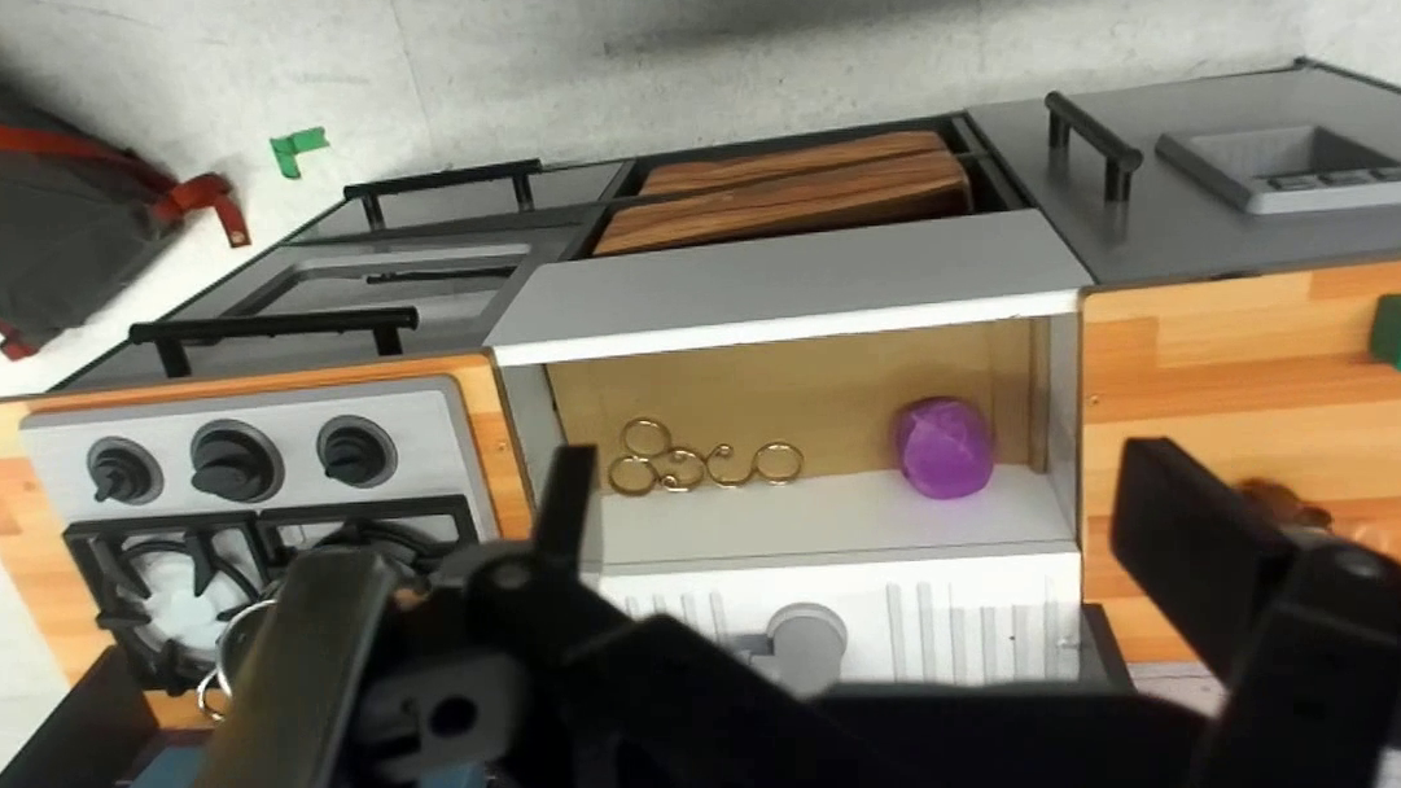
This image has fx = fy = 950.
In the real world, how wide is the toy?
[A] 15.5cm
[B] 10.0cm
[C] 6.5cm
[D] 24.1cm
[C]

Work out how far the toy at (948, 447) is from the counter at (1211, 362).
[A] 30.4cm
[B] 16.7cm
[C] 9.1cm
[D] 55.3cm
[B]

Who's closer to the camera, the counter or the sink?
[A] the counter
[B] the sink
[A]

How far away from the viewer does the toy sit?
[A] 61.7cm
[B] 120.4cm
[A]

